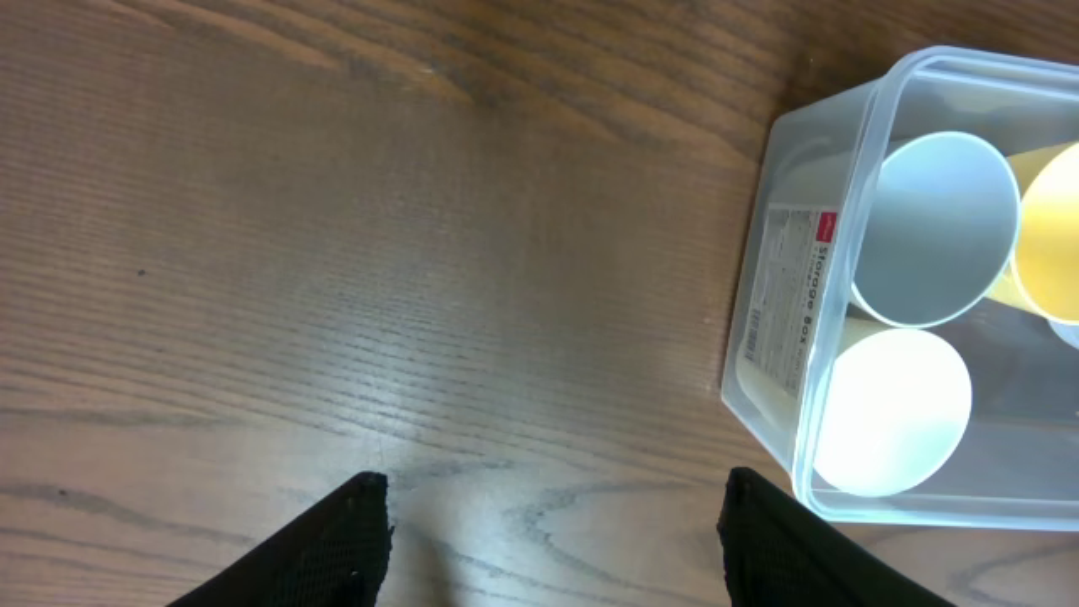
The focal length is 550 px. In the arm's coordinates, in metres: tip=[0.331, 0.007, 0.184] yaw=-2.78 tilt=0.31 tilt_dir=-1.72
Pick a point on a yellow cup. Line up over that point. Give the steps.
Yellow cup: at (1036, 287)
Where the gripper would land: (483, 300)
Offset right in the image ≈ 0.228 m
Offset up in the image ≈ 0.017 m
Image right, in the arm's axes = (cos(yaw), sin(yaw)) = (cos(-2.78), sin(-2.78)) = (-0.935, -0.354)
Image up, in the arm's axes = (-sin(yaw), cos(yaw)) = (0.354, -0.935)
Move = offset right × image right + offset up × image up = 0.228 × (-0.935, -0.354) + 0.017 × (0.354, -0.935) = (-0.207, -0.097) m
Target = tip + move = (0.331, 0.007) + (-0.207, -0.097) = (0.124, -0.090) m
Distance to move = √((-0.207)² + (-0.097)²) = 0.229 m
Lined up to begin with (within 0.02 m)? 0.229 ≥ 0.02, so no
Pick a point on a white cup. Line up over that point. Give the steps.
White cup: at (897, 410)
Where the gripper would land: (483, 300)
Offset right in the image ≈ 0.169 m
Offset up in the image ≈ -0.034 m
Image right, in the arm's axes = (cos(yaw), sin(yaw)) = (cos(-2.78), sin(-2.78)) = (-0.935, -0.354)
Image up, in the arm's axes = (-sin(yaw), cos(yaw)) = (0.354, -0.935)
Move = offset right × image right + offset up × image up = 0.169 × (-0.935, -0.354) + (-0.034) × (0.354, -0.935) = (-0.170, -0.028) m
Target = tip + move = (0.331, 0.007) + (-0.170, -0.028) = (0.161, -0.021) m
Distance to move = √((-0.170)² + (-0.028)²) = 0.172 m
Lined up to begin with (within 0.02 m)? 0.172 ≥ 0.02, so no
